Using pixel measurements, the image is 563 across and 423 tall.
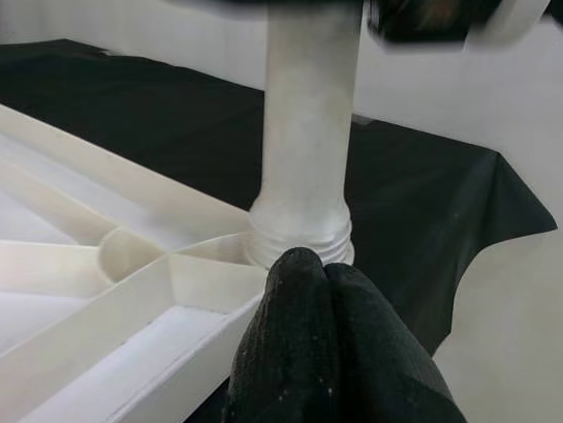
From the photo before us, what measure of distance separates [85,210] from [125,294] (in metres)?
0.090

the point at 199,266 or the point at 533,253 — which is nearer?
the point at 199,266

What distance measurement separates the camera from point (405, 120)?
1.618 feet

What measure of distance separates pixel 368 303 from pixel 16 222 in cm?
26.9

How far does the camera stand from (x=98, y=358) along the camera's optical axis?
181 millimetres

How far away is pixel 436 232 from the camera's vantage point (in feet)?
1.034

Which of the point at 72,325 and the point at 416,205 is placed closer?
the point at 72,325

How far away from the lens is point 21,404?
0.160 m

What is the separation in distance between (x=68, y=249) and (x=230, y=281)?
8.5 cm

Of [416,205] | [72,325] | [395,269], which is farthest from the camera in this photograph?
[416,205]

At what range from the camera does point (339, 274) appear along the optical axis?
0.084 m

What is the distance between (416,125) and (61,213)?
1.264 ft

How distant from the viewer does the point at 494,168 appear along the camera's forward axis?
0.433m

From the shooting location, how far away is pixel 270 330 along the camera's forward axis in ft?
0.222

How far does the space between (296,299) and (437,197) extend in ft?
1.025

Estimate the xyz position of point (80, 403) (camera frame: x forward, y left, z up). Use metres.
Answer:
(0.166, 0.079, -0.076)

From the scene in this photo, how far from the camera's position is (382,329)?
68 mm

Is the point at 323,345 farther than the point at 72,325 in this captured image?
No

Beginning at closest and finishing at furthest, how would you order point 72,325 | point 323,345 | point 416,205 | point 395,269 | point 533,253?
point 323,345
point 72,325
point 395,269
point 416,205
point 533,253

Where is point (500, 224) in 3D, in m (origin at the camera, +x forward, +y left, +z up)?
(0.442, -0.236, -0.015)

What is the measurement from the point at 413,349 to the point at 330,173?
0.440 feet

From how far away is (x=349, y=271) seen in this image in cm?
8.5

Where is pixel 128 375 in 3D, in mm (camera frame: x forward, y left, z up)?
(177, 64, -69)
